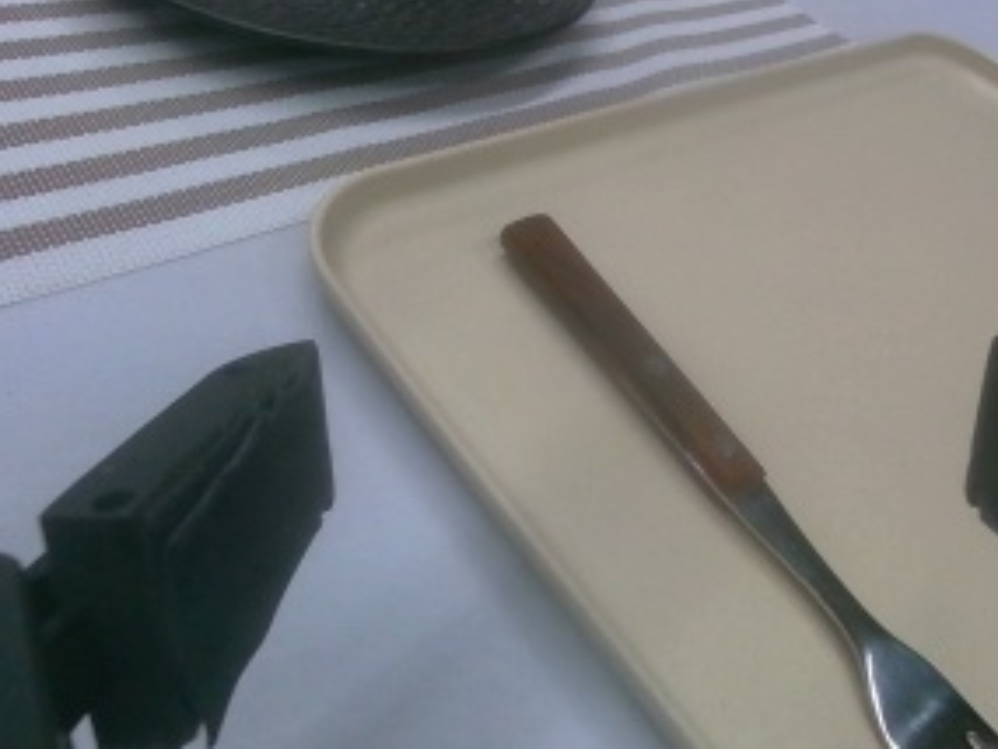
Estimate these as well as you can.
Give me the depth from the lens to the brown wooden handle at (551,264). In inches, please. Somewhere near 8in.
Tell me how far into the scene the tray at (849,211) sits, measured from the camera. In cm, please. I'd say 29cm.
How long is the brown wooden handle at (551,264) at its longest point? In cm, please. around 10cm
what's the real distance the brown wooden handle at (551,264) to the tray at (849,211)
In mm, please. Around 135mm, point to point.
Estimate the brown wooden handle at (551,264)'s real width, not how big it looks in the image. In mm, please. Close to 15mm.
